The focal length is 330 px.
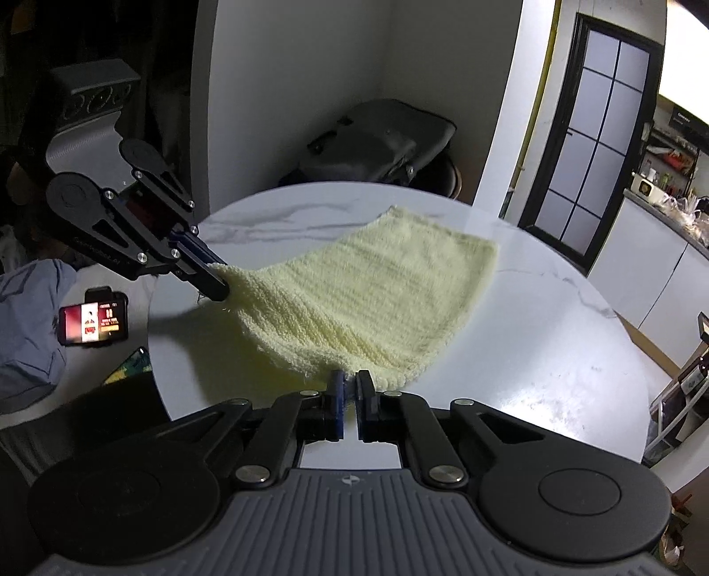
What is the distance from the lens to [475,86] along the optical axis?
750 millimetres

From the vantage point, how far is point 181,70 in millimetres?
1376

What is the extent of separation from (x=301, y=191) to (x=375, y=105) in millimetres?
609

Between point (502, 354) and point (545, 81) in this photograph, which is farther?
point (545, 81)

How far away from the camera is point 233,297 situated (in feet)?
0.729

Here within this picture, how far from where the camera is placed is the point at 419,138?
2.657 feet

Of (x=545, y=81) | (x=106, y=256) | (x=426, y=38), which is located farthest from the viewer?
(x=545, y=81)

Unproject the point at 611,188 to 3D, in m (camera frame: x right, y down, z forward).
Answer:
(1.881, -0.813, 1.729)

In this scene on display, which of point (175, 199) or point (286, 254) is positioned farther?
point (286, 254)

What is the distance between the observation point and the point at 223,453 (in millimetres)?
68

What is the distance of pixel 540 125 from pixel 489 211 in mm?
1674

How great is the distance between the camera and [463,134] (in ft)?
2.787

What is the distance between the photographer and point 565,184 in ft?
6.626

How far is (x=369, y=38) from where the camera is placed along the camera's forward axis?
844 mm

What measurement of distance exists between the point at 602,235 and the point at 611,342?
7.312 ft

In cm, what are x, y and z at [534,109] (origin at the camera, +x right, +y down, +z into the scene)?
(140.1, -146.5, 192.4)

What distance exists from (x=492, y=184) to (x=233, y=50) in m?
0.872

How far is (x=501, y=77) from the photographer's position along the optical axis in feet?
2.247

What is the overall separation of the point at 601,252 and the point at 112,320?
88.66 inches

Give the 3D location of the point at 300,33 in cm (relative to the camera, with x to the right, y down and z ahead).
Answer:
(-15.2, -77.9, 71.9)

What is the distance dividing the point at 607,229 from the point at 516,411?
2.412m

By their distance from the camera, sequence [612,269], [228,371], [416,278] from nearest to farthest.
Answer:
[228,371], [416,278], [612,269]
